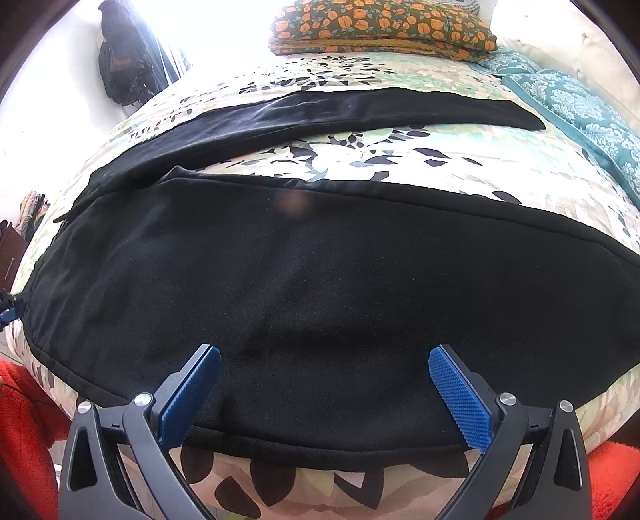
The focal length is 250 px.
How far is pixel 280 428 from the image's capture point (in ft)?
0.31

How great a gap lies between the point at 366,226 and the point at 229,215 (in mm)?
97

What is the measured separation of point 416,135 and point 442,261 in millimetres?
192

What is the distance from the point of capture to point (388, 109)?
281 mm

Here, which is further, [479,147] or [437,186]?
[479,147]

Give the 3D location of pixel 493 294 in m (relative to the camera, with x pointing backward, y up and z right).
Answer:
(-0.118, -0.012, 0.099)

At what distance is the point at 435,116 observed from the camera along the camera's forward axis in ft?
0.87

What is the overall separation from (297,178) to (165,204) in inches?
4.64

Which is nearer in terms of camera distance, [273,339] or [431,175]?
[273,339]

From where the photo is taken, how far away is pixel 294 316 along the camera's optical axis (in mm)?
122

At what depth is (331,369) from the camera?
107 millimetres

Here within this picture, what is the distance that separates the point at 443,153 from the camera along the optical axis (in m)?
0.21

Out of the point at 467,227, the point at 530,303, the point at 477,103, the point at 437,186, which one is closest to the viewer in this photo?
the point at 530,303

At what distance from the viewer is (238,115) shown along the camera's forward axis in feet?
1.02

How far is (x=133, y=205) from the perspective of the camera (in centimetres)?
19.0

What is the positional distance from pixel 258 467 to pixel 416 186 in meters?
0.20

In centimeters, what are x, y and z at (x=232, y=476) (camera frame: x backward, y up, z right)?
(-8.7, -10.3, -4.6)

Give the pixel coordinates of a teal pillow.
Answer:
[584, 108]
